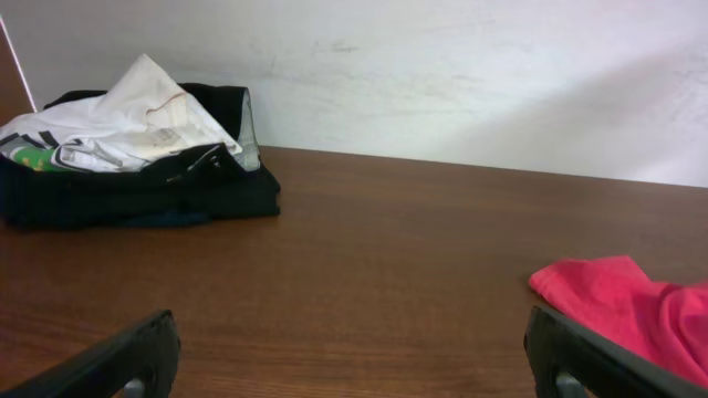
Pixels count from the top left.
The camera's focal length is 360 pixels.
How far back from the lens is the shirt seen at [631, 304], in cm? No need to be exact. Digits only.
34
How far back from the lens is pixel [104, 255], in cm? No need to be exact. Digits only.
36
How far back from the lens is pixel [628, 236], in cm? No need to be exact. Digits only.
47
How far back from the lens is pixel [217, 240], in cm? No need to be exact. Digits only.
39
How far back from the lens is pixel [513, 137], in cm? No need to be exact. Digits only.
60
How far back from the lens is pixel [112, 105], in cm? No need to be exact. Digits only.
44
